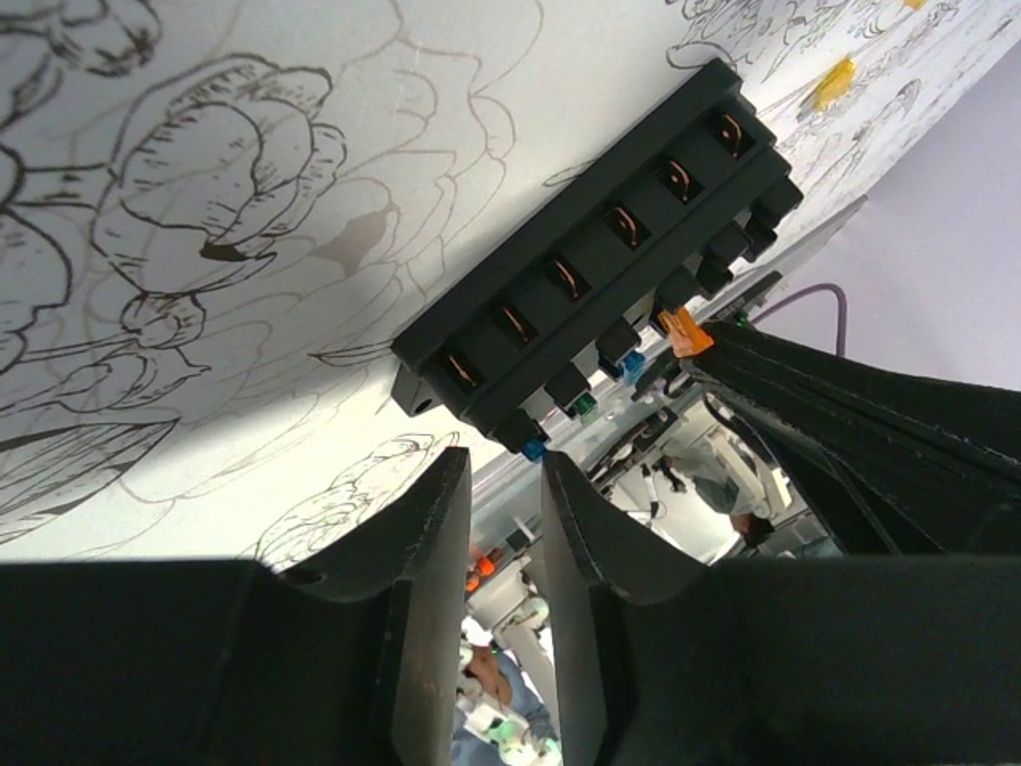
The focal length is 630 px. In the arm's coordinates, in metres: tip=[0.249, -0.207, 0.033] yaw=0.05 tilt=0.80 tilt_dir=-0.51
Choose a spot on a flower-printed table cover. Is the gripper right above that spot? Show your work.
Flower-printed table cover: at (246, 184)
Spot straight below the gripper: (429, 395)
Error right in the image: about -0.008 m
Error up in the image: about 0.087 m
Image right, in the arm's axes = (cos(yaw), sin(yaw)) = (cos(0.05), sin(0.05)) = (0.999, 0.050)
Image up, in the arm's axes = (-sin(yaw), cos(yaw)) = (-0.050, 0.999)
Move = error right * image right + error up * image up = -0.008 * (0.999, 0.050) + 0.087 * (-0.050, 0.999) = (-0.012, 0.087) m
New position = tip + move = (0.249, -0.207) + (-0.012, 0.087) = (0.237, -0.120) m
Distance to move = sqrt((-0.012)^2 + 0.087^2) = 0.088 m
Lined up (within 0.02 m)? 0.088 >= 0.02, so no
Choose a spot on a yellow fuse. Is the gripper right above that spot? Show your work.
Yellow fuse: at (835, 83)
Spot straight below the gripper: (429, 395)
Error right in the image: about 0.169 m
Error up in the image: about -0.015 m (measured parallel to the ground, though from here the point appears above the landing spot)
Image right, in the arm's axes = (cos(yaw), sin(yaw)) = (cos(0.05), sin(0.05)) = (0.999, 0.050)
Image up, in the arm's axes = (-sin(yaw), cos(yaw)) = (-0.050, 0.999)
Move = error right * image right + error up * image up = 0.169 * (0.999, 0.050) + (-0.015) * (-0.050, 0.999) = (0.170, -0.007) m
New position = tip + move = (0.249, -0.207) + (0.170, -0.007) = (0.419, -0.214) m
Distance to move = sqrt(0.170^2 + (-0.007)^2) = 0.170 m
Lined up (within 0.02 m)? 0.170 >= 0.02, so no
